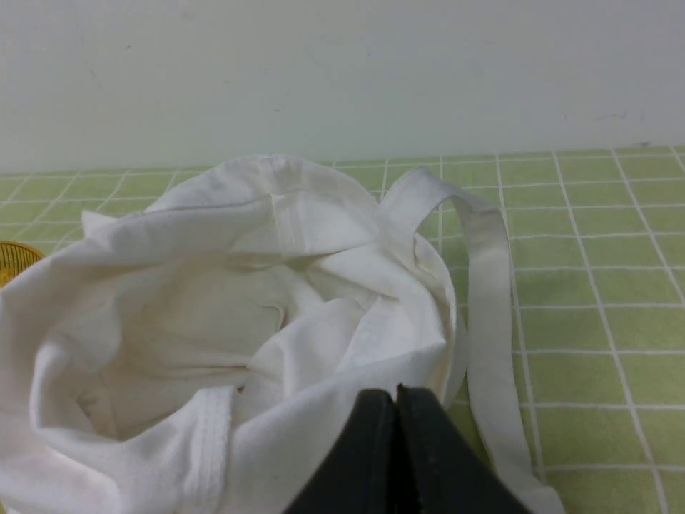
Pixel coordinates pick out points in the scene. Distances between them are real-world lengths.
From point (577, 288) to point (346, 147) it is 11 inches.
Between point (577, 288) and point (657, 72), the one closer to the camera is point (577, 288).
Point (346, 147) is more remote from the camera than point (207, 452) by 16 inches.
Point (469, 415) is at a depth of 13 inches.
